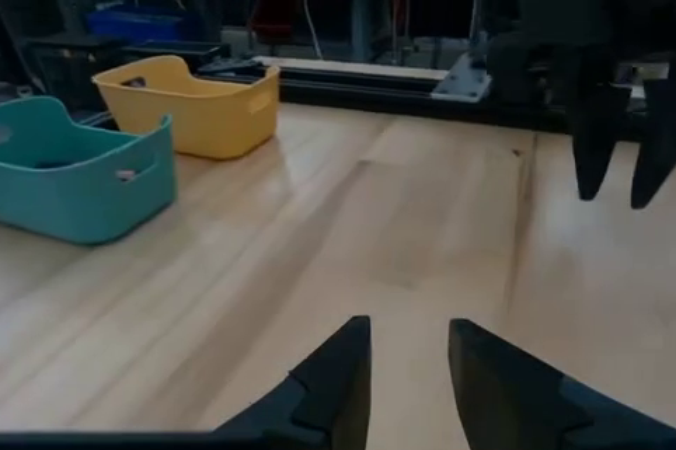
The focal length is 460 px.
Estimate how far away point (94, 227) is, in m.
0.28
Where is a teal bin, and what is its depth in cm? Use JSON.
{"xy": [65, 180], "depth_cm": 25.6}
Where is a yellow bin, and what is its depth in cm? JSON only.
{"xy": [220, 111], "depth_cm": 37.1}
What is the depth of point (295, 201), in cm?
34.0
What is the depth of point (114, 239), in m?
0.30
